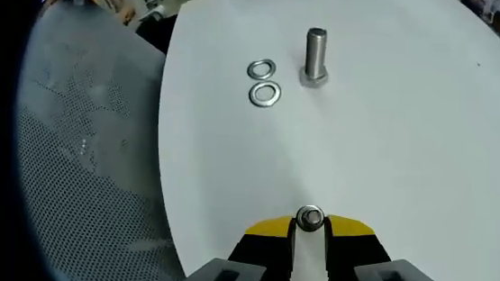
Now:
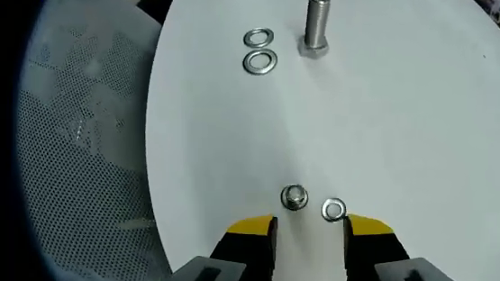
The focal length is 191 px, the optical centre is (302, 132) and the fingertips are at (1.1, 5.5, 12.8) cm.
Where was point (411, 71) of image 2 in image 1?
[407, 90]
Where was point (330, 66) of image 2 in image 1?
[330, 91]
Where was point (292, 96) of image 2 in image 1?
[297, 126]
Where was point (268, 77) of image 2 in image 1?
[274, 108]
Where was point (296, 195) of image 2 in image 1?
[315, 218]
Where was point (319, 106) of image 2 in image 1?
[323, 134]
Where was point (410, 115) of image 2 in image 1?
[408, 133]
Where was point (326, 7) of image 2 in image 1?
[323, 40]
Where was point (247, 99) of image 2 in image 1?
[255, 130]
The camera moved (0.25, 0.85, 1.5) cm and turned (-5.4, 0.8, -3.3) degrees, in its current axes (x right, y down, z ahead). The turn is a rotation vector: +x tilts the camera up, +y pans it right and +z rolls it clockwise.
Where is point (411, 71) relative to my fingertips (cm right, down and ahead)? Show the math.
Match in image 1: (407, 90)
Lens distortion: too large to triangulate
Depth by eye: about 19.5 cm
Right of the camera: about 13.0 cm
Down from the camera: about -7.3 cm
Offset = (right, down, depth) - fingertips = (13.0, -7.3, 19.5) - (1.1, 5.5, 12.8) = (11.9, -12.8, 6.7) cm
If I closed now, would that point be between the fingertips? no
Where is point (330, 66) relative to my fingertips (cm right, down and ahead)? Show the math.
Match in image 1: (330, 91)
Lens distortion: too large to triangulate
Depth by eye: about 18.7 cm
Right of the camera: about 2.8 cm
Down from the camera: about -6.8 cm
Offset = (right, down, depth) - fingertips = (2.8, -6.8, 18.7) - (1.1, 5.5, 12.8) = (1.7, -12.3, 5.9) cm
If I closed now, would that point be between the fingertips? no
